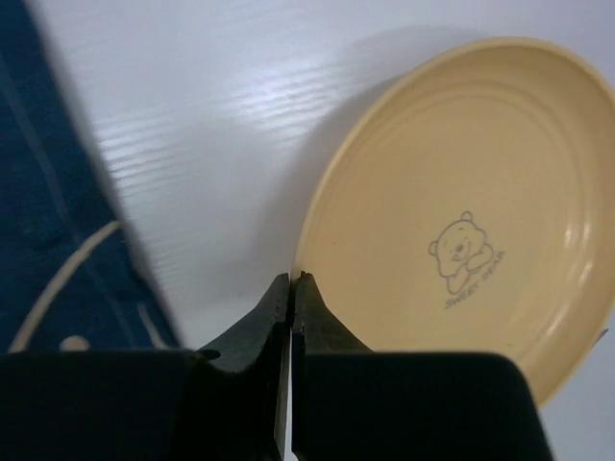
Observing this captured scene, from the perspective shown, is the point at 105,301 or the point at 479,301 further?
the point at 479,301

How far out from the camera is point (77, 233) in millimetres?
166

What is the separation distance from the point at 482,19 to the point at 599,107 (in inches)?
2.74

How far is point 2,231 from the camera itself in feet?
0.52

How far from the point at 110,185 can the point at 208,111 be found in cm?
5.3

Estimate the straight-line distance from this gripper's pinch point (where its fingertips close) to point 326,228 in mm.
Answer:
31

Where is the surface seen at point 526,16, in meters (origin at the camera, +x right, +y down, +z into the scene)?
(0.108, -0.107, 0.186)

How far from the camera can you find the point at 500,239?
0.20m

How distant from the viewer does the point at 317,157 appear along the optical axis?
18.1cm

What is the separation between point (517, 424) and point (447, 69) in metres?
0.16

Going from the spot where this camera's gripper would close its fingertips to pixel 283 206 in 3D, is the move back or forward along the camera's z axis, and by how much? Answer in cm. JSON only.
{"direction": "forward", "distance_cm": 3.5}

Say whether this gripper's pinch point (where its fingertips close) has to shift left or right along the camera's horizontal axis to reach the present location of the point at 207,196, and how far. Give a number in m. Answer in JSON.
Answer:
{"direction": "left", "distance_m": 0.042}

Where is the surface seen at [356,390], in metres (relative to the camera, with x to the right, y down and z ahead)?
(0.004, 0.013, 0.032)

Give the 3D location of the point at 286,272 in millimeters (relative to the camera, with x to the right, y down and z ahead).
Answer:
(-11, 20, 192)

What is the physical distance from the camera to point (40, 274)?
0.17m

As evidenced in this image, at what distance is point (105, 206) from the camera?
16.6 centimetres

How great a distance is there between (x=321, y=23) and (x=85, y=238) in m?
0.14

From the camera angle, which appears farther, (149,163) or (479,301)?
(479,301)

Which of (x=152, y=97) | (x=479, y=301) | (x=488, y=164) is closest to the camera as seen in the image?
(x=152, y=97)

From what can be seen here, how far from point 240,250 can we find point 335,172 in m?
0.06

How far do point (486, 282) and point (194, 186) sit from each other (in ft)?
0.52

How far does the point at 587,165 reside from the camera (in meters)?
0.20

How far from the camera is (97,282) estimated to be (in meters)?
0.17

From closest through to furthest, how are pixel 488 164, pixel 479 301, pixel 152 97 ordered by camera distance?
pixel 152 97 → pixel 488 164 → pixel 479 301

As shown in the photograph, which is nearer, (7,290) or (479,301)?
(7,290)

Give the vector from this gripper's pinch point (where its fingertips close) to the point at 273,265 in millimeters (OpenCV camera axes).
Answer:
(-13, -3, 40)

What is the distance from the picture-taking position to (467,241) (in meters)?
0.19
